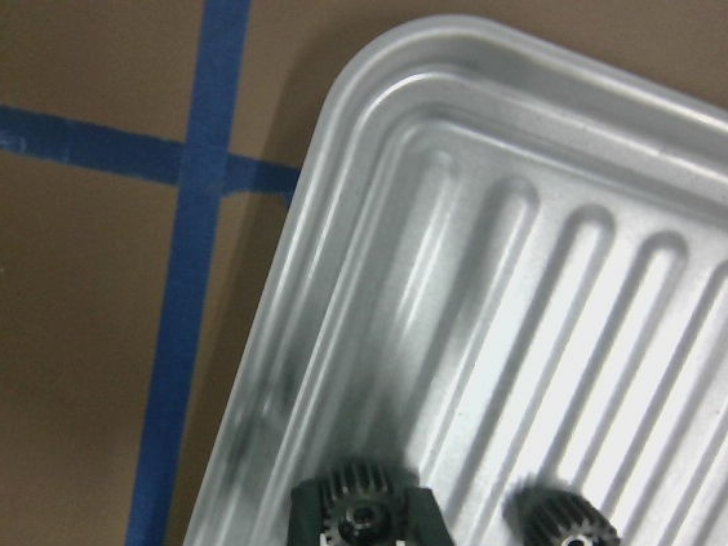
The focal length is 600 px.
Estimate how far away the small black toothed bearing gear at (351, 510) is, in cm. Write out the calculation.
Real size ≈ 1.9 cm
Endpoints: (324, 512), (402, 507)
Apparent size = √((402 - 324)² + (512 - 507)²) = 78 px
Distance = focal length × real size / apparent size = 600 × 1.9 / 78 = 14.6 cm
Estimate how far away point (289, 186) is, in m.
0.141
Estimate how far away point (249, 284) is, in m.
0.146
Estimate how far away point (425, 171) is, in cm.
14.1
